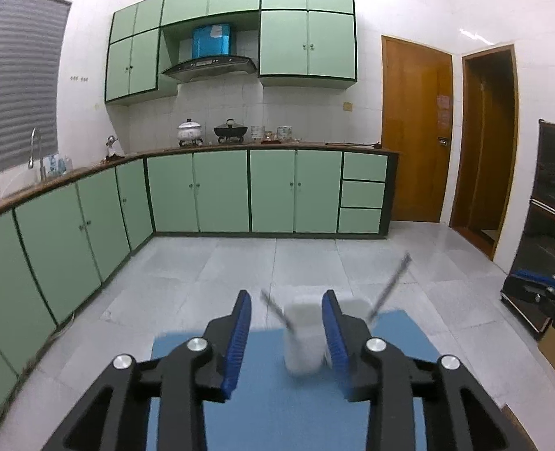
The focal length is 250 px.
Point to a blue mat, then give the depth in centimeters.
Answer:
(277, 412), 32.2 centimeters

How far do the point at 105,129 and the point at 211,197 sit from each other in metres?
1.389

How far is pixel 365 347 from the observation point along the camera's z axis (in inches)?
2.98

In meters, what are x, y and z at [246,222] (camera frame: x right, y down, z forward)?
(-0.268, -0.031, 2.161)

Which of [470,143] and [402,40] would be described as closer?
[402,40]

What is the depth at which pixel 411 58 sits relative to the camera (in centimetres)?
197.9

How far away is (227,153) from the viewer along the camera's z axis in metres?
1.949

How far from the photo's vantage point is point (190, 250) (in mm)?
1986

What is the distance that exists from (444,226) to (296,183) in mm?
1885

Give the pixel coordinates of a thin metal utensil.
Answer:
(275, 309)

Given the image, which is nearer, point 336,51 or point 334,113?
point 336,51

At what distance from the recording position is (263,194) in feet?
6.763

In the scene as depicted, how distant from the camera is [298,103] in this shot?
2271 millimetres

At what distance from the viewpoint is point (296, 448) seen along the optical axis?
10.12 inches

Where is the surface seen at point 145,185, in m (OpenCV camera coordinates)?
(-1.191, -0.370, 2.044)

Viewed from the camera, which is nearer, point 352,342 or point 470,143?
point 352,342

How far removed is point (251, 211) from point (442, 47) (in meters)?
2.817

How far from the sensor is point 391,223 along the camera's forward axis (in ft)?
8.431

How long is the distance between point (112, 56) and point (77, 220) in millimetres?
1778
